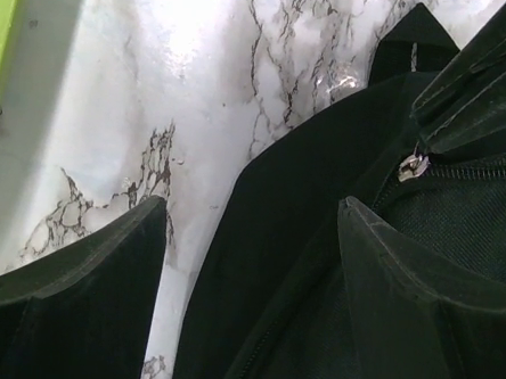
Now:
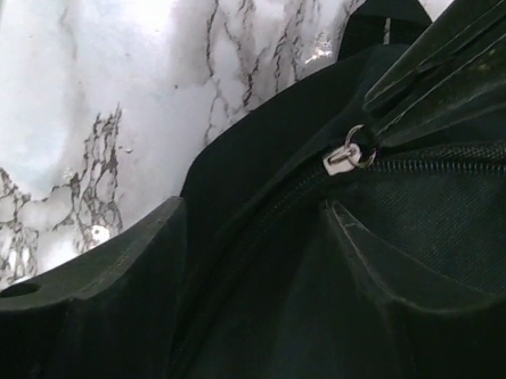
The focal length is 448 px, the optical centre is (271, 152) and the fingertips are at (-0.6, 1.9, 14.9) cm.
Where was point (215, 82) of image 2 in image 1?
[259, 101]
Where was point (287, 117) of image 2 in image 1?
[326, 130]
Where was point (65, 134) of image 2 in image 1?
[125, 147]
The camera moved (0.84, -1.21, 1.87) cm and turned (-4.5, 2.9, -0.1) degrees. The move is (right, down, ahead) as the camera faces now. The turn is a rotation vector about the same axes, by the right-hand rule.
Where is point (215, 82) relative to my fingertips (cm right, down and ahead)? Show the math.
Same point in image 1: (259, 101)
Lens distortion: small
Corrected for the turn = (259, 101) rotated by (4.5, -2.9, 0.1) degrees = (236, 65)
Parallax in x = 236 - 215 = 21 px
Pixels from centre = 236 - 271 = -35 px
Depth = (focal length × move right - pixels from centre × move ahead) / parallax = (448 × 0.84 - (-35) × 1.87) / 21 = (376.32 - (-65.45)) / 21 = 441.77 / 21 = 21.0 cm
Right of the camera = (x - centre x) × depth / focal length = (215 - 271) × 21.0 / 448 = -2.6 cm
Down from the camera = (y - centre y) × depth / focal length = (82 - 152) × 21.0 / 448 = -3.3 cm
From the fingertips = (right, down, depth) - fingertips = (-2.6, -3.3, 21.0) - (-0.6, 1.9, 14.9) = (-2.0, -5.2, 6.1) cm
If I closed now, would that point be between the fingertips? no
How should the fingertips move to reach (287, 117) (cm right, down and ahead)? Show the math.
Same point in image 1: (326, 130)
Lens distortion: small
Corrected for the turn = (326, 130) rotated by (4.5, -2.9, 0.1) degrees = (303, 95)
Parallax in y = 95 - 117 = -22 px
Pixels from centre = 95 - 152 = -57 px
Depth = (focal length × move down - pixels from centre × move ahead) / parallax = (448 × (-1.21) - (-57) × 1.87) / (-22) = (-542.08 - (-106.59)) / (-22) = -435.49 / (-22) = 19.8 cm
Right of the camera = (x - centre x) × depth / focal length = (287 - 271) × 19.8 / 448 = 0.7 cm
Down from the camera = (y - centre y) × depth / focal length = (117 - 152) × 19.8 / 448 = -1.5 cm
From the fingertips = (right, down, depth) - fingertips = (0.7, -1.5, 19.8) - (-0.6, 1.9, 14.9) = (1.3, -3.4, 4.9) cm
If I closed now, would that point be between the fingertips? no
